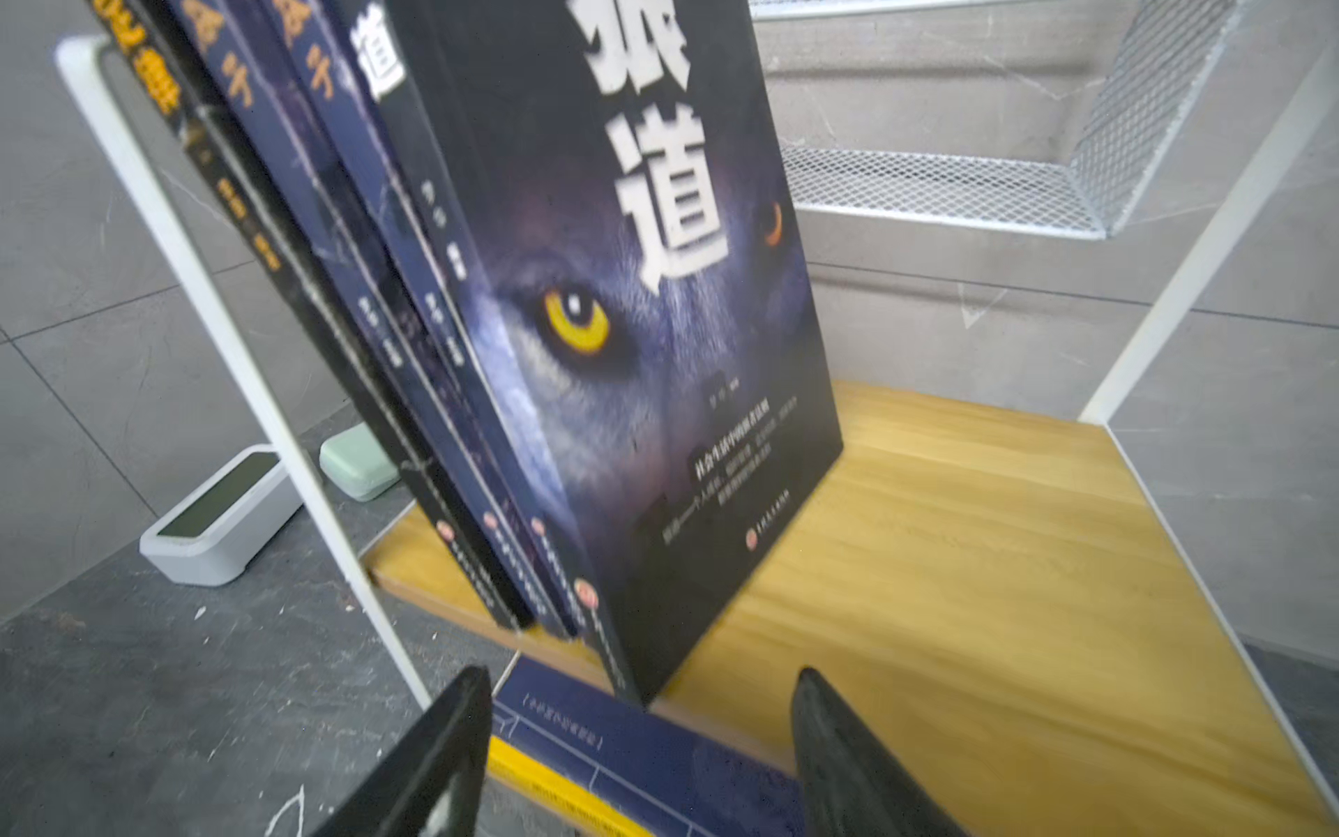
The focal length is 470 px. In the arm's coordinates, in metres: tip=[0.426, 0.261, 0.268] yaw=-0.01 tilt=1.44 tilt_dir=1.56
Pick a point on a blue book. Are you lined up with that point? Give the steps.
Blue book: at (323, 59)
Going straight down, the gripper lands at: (634, 797)
Error right in the picture ≈ -0.055 m
Error up in the picture ≈ 0.055 m
Picture right, in the arm's axes = (cos(yaw), sin(yaw)) = (cos(-0.01), sin(-0.01)) = (1.000, -0.010)
Picture up, in the arm's axes = (-sin(yaw), cos(yaw)) = (0.010, 1.000)
Move = error right × picture right + error up × picture up = -0.055 × (1.000, -0.010) + 0.055 × (0.010, 1.000) = (-0.054, 0.056) m
New position = tip + move = (0.426, 0.261) + (-0.054, 0.056) = (0.372, 0.317) m
Distance to move = √((-0.054)² + 0.056²) = 0.078 m
Lined up (within 0.02 m)? 0.078 ≥ 0.02, so no
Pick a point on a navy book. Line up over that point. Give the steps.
Navy book: at (676, 782)
Going straight down, the gripper lands at: (634, 797)
Error right in the picture ≈ 0.020 m
Error up in the picture ≈ 0.045 m
Picture right, in the arm's axes = (cos(yaw), sin(yaw)) = (cos(-0.01), sin(-0.01)) = (1.000, -0.010)
Picture up, in the arm's axes = (-sin(yaw), cos(yaw)) = (0.010, 1.000)
Move = error right × picture right + error up × picture up = 0.020 × (1.000, -0.010) + 0.045 × (0.010, 1.000) = (0.020, 0.045) m
New position = tip + move = (0.426, 0.261) + (0.020, 0.045) = (0.446, 0.306) m
Distance to move = √(0.020² + 0.045²) = 0.049 m
Lined up before the move (within 0.02 m)? 0.049 ≥ 0.02, so no
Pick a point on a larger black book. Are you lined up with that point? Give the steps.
Larger black book: at (593, 117)
Going straight down, the gripper lands at: (634, 797)
Error right in the picture ≈ -0.009 m
Error up in the picture ≈ 0.085 m
Picture right, in the arm's axes = (cos(yaw), sin(yaw)) = (cos(-0.01), sin(-0.01)) = (1.000, -0.010)
Picture up, in the arm's axes = (-sin(yaw), cos(yaw)) = (0.010, 1.000)
Move = error right × picture right + error up × picture up = -0.009 × (1.000, -0.010) + 0.085 × (0.010, 1.000) = (-0.008, 0.085) m
New position = tip + move = (0.426, 0.261) + (-0.008, 0.085) = (0.418, 0.346) m
Distance to move = √((-0.008)² + 0.085²) = 0.085 m
Lined up (within 0.02 m)? 0.085 ≥ 0.02, so no
